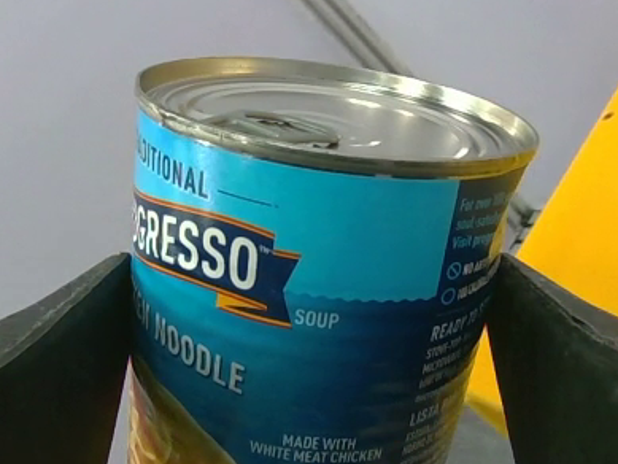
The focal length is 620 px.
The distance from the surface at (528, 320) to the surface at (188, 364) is 6 centimetres.
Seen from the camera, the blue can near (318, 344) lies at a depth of 11 centimetres.
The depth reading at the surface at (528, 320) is 12 centimetres.
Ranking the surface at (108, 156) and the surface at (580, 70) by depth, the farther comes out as the surface at (108, 156).
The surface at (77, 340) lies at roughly 11 centimetres from the camera.
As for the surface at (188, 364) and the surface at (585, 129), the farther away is the surface at (585, 129).
